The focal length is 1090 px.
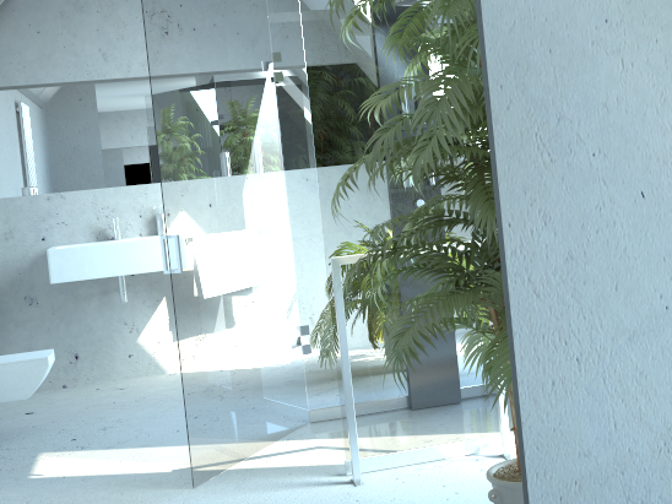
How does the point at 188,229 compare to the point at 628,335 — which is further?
the point at 628,335

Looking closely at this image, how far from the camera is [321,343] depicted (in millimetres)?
1976

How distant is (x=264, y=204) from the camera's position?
195 centimetres

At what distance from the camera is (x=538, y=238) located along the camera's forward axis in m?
2.02

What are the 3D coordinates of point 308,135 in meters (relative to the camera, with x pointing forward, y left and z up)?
(1.95, 0.05, 0.21)

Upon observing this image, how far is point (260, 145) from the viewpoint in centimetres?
194

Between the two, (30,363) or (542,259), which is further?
(542,259)

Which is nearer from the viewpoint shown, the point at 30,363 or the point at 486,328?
the point at 30,363

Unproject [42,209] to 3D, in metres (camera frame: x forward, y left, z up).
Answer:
(1.88, 0.49, 0.07)

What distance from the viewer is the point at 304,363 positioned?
197 centimetres

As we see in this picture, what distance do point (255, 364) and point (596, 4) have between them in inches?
36.3

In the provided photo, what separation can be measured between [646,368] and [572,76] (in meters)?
0.58

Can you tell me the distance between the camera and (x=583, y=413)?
205 cm

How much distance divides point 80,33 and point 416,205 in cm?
66

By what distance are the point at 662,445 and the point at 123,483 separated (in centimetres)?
101

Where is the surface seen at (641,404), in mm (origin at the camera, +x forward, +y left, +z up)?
(2070, -589, -294)

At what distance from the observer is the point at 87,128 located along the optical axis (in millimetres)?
1889

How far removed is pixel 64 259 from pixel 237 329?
32cm

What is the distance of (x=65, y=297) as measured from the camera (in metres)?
1.90

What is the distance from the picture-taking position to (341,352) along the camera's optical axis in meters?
1.98

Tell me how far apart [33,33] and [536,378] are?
1.08 m
